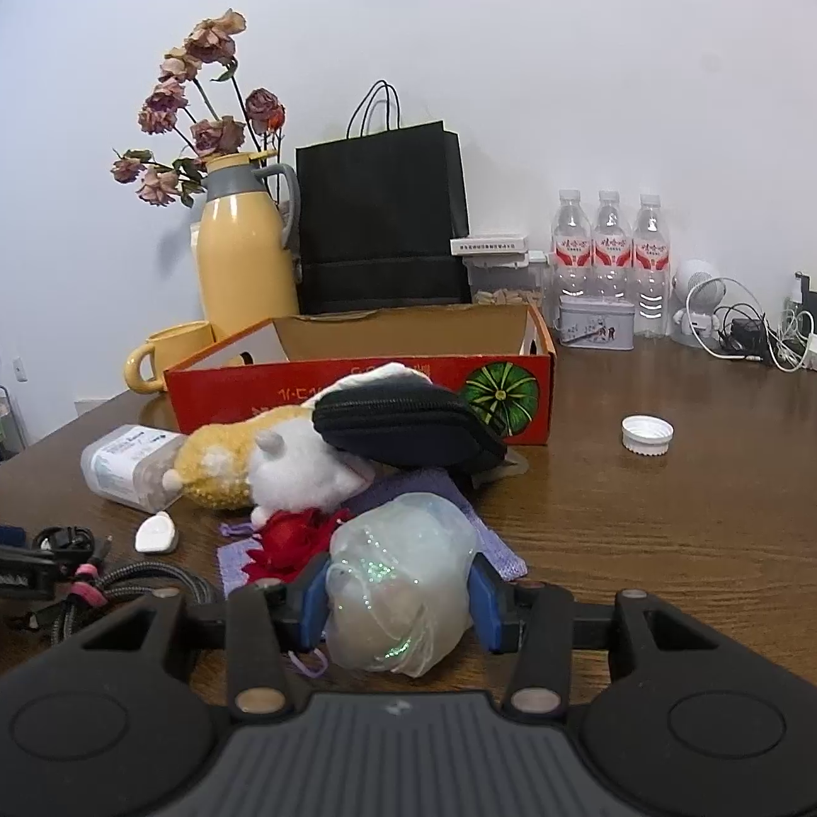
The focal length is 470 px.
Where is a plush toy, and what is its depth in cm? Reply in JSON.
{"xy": [296, 471], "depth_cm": 21.3}
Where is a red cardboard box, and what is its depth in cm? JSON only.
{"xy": [513, 392], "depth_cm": 32.9}
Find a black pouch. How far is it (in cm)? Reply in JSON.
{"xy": [404, 422], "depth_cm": 20.0}
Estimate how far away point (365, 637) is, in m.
0.12
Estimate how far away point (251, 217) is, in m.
0.55
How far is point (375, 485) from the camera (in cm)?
24.1
